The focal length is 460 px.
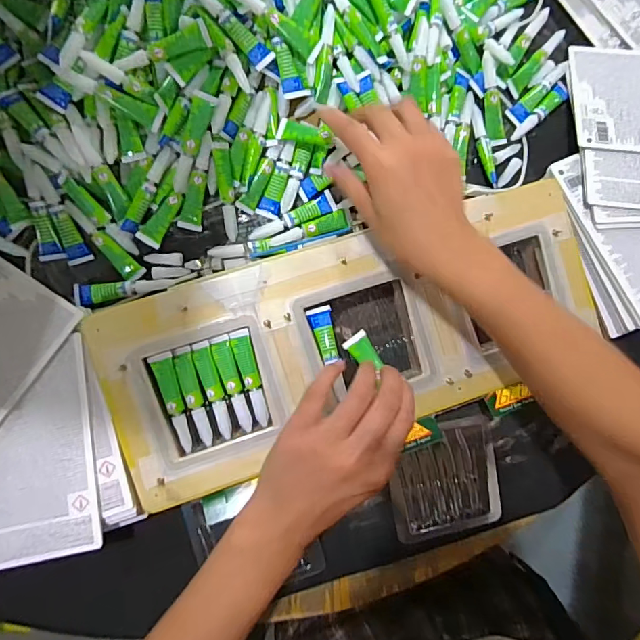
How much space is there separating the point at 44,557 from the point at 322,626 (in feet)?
1.07

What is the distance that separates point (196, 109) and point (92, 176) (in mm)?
101

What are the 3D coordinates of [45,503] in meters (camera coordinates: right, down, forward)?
(-0.212, 0.141, 0.372)

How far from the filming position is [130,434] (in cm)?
37.7

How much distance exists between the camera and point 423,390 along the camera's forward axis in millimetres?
401

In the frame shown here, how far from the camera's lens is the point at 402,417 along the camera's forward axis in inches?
12.12

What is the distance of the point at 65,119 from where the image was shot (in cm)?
37.1

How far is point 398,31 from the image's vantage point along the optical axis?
1.275ft

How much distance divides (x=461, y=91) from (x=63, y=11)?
338mm

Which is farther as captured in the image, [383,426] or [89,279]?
[89,279]

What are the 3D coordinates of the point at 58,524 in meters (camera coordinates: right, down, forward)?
(-0.200, 0.157, 0.369)

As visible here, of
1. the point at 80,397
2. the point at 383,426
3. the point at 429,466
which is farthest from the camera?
the point at 429,466

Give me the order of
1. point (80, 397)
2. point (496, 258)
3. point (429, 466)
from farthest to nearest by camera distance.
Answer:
point (429, 466) → point (80, 397) → point (496, 258)

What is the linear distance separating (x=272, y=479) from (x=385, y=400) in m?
0.09

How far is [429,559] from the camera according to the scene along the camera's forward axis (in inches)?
17.95

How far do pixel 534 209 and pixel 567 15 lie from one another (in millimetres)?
209

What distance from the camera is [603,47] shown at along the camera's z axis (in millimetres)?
437

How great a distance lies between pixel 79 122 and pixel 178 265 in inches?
5.32

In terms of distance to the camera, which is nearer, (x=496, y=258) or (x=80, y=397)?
(x=496, y=258)

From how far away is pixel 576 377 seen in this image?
12.27 inches

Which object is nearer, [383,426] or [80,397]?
[383,426]

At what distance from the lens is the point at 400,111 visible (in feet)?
1.09

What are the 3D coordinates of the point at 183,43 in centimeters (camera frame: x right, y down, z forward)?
(-10.8, -22.0, 36.3)
